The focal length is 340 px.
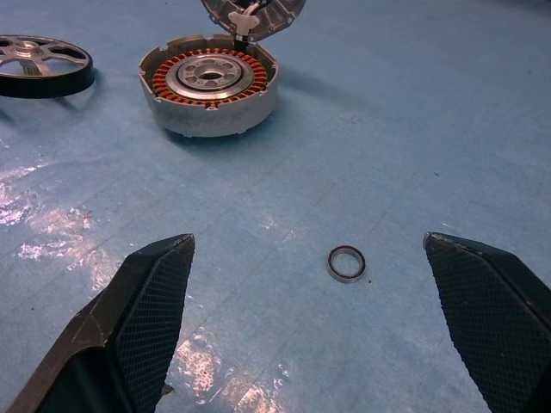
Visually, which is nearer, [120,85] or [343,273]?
[343,273]

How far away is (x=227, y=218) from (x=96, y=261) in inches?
3.10

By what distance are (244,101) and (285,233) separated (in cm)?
9.6

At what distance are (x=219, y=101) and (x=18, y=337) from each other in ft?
0.588

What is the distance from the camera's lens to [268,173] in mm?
237

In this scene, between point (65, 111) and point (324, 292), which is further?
point (65, 111)

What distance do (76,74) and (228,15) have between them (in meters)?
0.128

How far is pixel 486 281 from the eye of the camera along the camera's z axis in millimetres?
74

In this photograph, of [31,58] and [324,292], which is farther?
[31,58]

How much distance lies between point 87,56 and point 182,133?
137 millimetres

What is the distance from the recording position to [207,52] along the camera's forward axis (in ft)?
0.895

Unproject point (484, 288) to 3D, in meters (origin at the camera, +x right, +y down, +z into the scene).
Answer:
(0.047, 0.018, 0.075)

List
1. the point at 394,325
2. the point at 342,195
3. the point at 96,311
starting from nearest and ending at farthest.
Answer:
1. the point at 96,311
2. the point at 394,325
3. the point at 342,195

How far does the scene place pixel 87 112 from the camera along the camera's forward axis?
0.282 metres

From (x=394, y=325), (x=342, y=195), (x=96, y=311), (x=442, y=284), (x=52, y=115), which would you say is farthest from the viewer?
(x=52, y=115)

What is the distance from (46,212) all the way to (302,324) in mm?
174

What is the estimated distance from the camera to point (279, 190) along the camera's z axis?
0.748 ft

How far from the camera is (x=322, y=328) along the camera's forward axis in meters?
0.172

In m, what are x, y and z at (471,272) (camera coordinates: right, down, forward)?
(0.047, 0.015, 0.080)

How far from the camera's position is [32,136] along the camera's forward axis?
262 mm

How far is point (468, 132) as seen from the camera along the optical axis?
26.9cm

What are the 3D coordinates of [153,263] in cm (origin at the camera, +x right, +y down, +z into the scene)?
(-2.6, 1.2, 7.6)

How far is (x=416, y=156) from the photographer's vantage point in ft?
0.824
